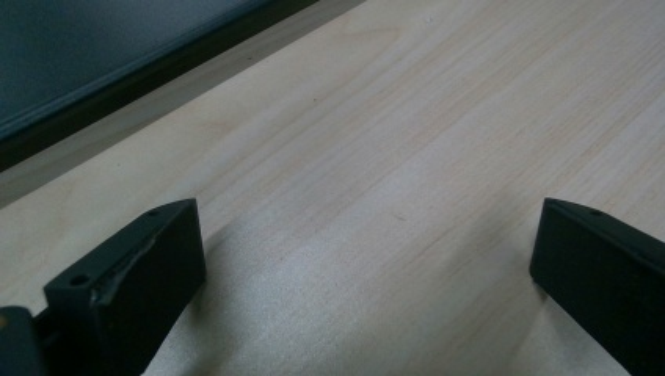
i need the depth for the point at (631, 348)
2.7 in
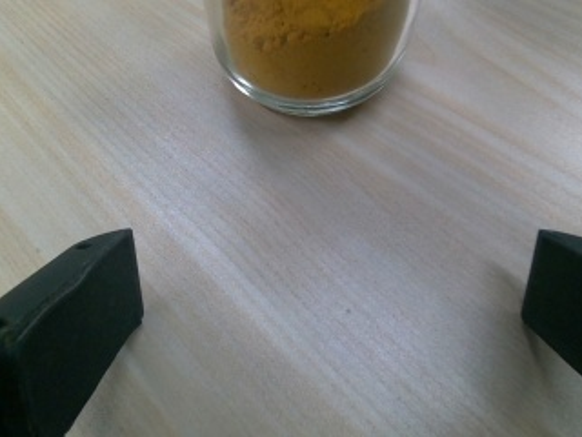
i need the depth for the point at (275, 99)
3.5 in
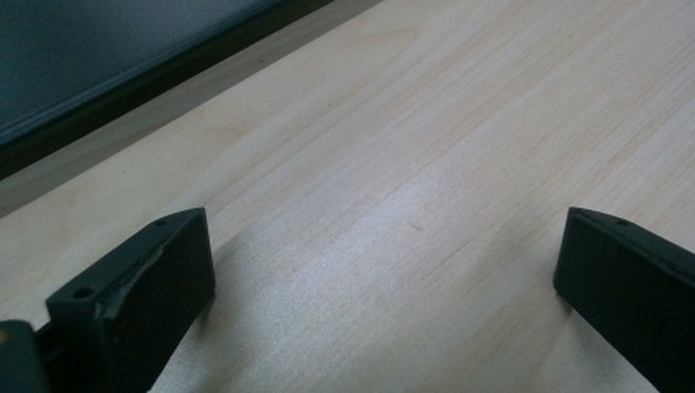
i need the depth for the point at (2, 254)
4.3 in
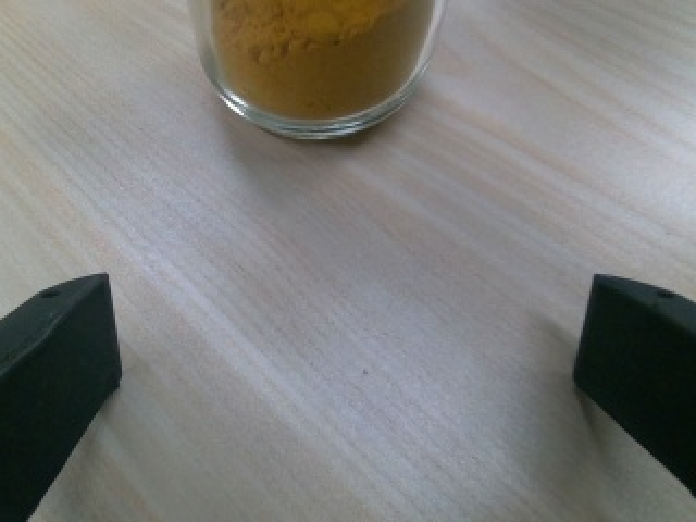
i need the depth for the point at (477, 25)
4.7 in
